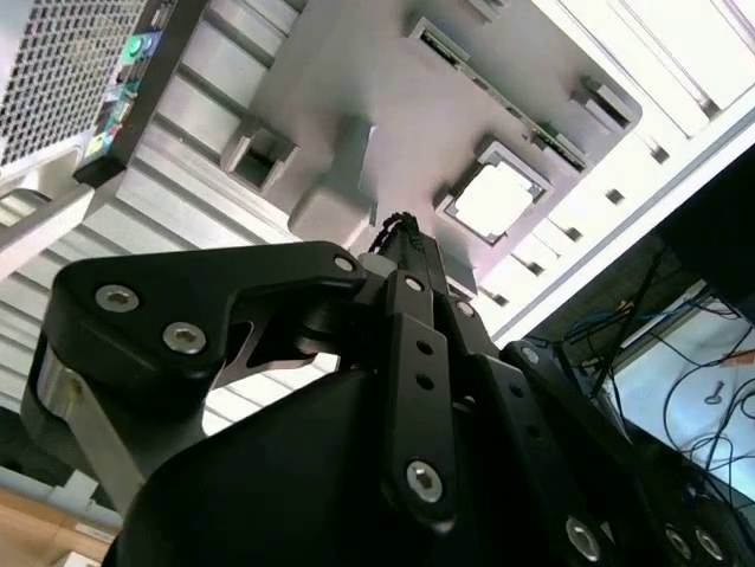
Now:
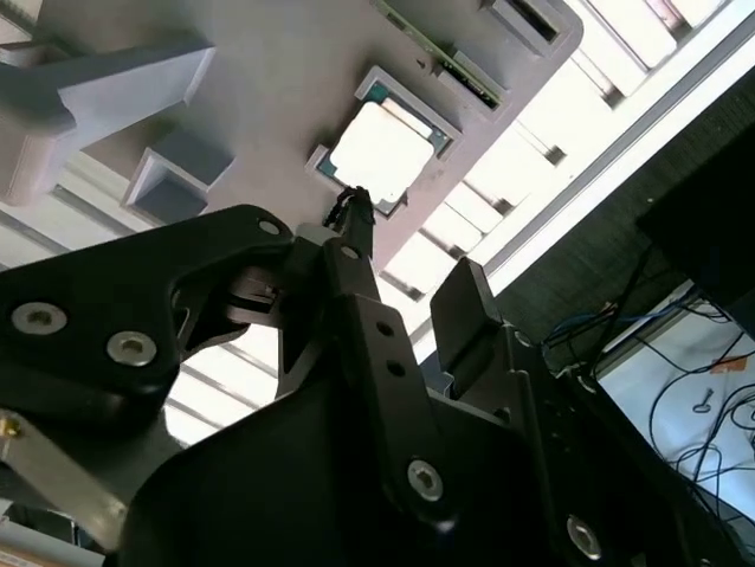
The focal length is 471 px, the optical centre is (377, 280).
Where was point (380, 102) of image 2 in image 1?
[496, 165]
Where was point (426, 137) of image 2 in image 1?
[527, 189]
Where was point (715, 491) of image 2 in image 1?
[727, 480]
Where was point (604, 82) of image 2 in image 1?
[655, 146]
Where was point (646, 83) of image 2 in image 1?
[686, 147]
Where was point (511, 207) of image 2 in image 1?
[580, 235]
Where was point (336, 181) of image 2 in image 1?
[456, 220]
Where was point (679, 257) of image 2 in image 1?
[692, 259]
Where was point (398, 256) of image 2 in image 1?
[491, 273]
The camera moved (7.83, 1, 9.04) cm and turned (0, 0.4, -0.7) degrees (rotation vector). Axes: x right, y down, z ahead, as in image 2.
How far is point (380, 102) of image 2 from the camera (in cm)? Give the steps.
Match in image 1: (496, 165)
Lens distortion: small
With the camera's turn undone = (496, 165) rotated by (0, -0.4, 0.7) degrees = (494, 167)
Disparity in x = 494 - 380 = 114 px
Pixels from centre = 494 - 377 = 117 px
Depth = (focal length * move right - pixels from centre * move ahead) / disparity = (471 * 7.83 - 117 * 9.04) / 114 = (3687.93 - 1057.68) / 114 = 2630.25 / 114 = 23.1 cm
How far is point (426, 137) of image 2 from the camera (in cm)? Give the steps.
Match in image 1: (527, 189)
Lens distortion: small
With the camera's turn undone = (527, 189) rotated by (0, -0.4, 0.7) degrees = (524, 191)
Disparity in x = 524 - 426 = 98 px
Pixels from centre = 524 - 377 = 147 px
Depth = (focal length * move right - pixels from centre * move ahead) / disparity = (471 * 7.83 - 147 * 9.04) / 98 = (3687.93 - 1328.88) / 98 = 2359.05 / 98 = 24.1 cm
